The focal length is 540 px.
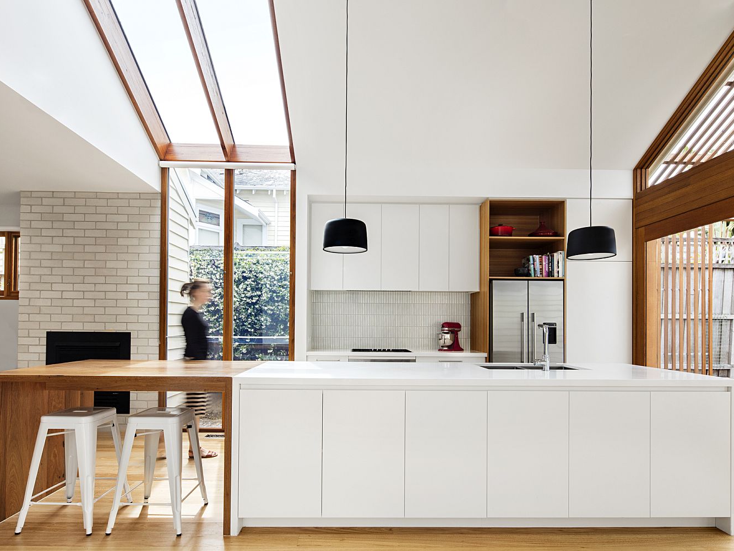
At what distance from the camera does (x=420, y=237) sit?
551 centimetres

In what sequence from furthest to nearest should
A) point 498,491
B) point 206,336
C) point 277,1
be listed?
point 206,336 → point 277,1 → point 498,491

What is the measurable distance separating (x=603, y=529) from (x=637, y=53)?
337cm

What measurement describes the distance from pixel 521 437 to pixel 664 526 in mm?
966

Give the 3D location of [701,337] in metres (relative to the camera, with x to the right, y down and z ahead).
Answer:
(2.68, 0.50, 4.35)

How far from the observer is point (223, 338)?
17.5ft

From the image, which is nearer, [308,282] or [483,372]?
[483,372]

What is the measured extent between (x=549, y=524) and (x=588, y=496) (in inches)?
10.7

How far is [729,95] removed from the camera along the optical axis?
4.18 meters

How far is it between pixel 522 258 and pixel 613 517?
10.5 feet

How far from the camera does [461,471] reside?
9.58 ft

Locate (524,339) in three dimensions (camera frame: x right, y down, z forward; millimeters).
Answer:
(1502, 606, 5180)

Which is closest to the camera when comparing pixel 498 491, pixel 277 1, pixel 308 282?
pixel 498 491

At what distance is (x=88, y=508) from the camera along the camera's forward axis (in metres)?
2.87

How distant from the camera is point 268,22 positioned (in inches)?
160

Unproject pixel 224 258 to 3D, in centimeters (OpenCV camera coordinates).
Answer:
(-141, -17, 537)

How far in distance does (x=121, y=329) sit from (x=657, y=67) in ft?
17.0

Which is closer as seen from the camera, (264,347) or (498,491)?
(498,491)

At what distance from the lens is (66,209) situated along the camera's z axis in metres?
5.19

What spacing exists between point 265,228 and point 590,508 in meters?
3.73

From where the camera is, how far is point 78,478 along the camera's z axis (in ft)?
11.9

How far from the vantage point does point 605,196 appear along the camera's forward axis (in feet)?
17.3
